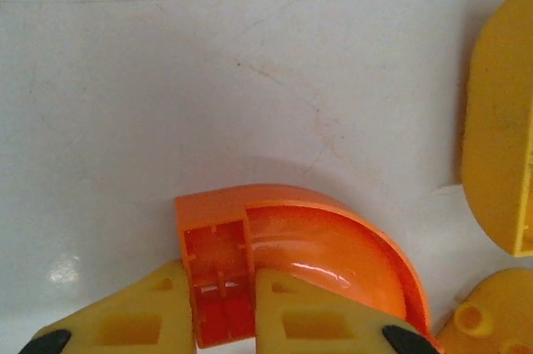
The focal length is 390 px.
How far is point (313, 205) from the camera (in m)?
0.094
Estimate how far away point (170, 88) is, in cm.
9.3
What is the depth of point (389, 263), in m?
0.104
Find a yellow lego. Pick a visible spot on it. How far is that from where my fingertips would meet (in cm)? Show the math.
Where the fingertips would meet: pixel (226, 288), depth ~ 9.4 cm
Yellow lego: pixel (497, 159), depth ~ 9.4 cm
Forward = object depth - fingertip depth = 9.4 - 9.4 = 0.0 cm
Right of the fingertips ~ 6.7 cm
Down from the fingertips ~ -3.1 cm
Straight-line distance = sqrt(forward**2 + right**2 + down**2) = sqrt(0.0**2 + 6.7**2 + (-3.1)**2) = 7.4 cm
